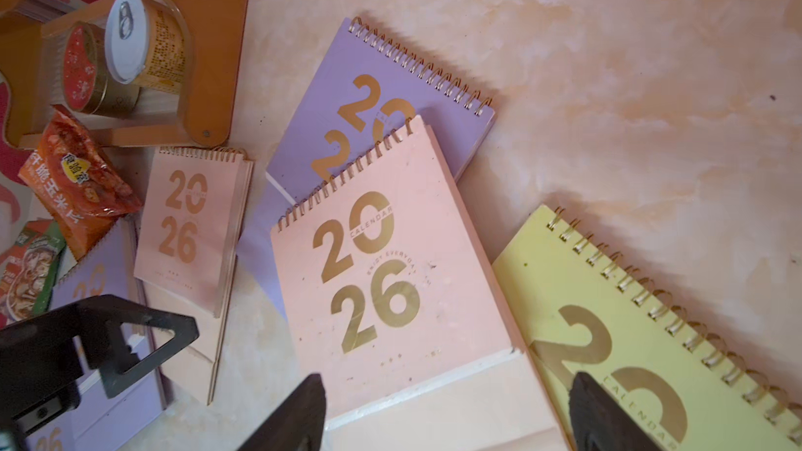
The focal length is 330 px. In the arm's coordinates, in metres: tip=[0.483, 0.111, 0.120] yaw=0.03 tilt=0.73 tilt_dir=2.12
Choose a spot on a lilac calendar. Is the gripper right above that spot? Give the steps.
Lilac calendar: at (378, 84)
Going straight down, the gripper lands at: (510, 335)
Gap right in the picture ≈ -0.097 m
Gap up in the picture ≈ 0.154 m
Picture right, in the arm's axes = (cos(yaw), sin(yaw)) = (cos(0.03), sin(0.03)) = (1.000, 0.030)
Picture up, in the arm's axes = (-sin(yaw), cos(yaw)) = (-0.030, 1.000)
Move = gap right * picture right + gap up * picture up = -0.097 * (1.000, 0.030) + 0.154 * (-0.030, 1.000) = (-0.102, 0.151) m
Goal = tip + move = (0.483, 0.111) + (-0.102, 0.151) = (0.381, 0.262) m
Distance to move = sqrt((-0.102)^2 + 0.151^2) = 0.182 m
Lined up (within 0.02 m)? 0.182 >= 0.02, so no
